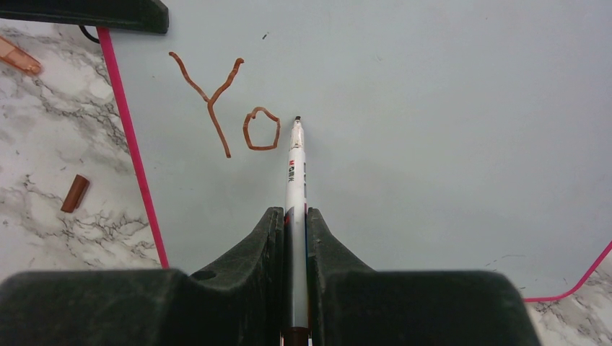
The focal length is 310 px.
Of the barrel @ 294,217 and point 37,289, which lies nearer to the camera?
point 37,289
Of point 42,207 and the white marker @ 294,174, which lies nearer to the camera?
white marker @ 294,174
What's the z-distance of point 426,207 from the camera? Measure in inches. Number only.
9.9
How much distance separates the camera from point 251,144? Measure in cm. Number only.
21.0
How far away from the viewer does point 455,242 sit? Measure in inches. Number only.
10.9
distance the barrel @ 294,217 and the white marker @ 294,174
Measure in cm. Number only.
3.4
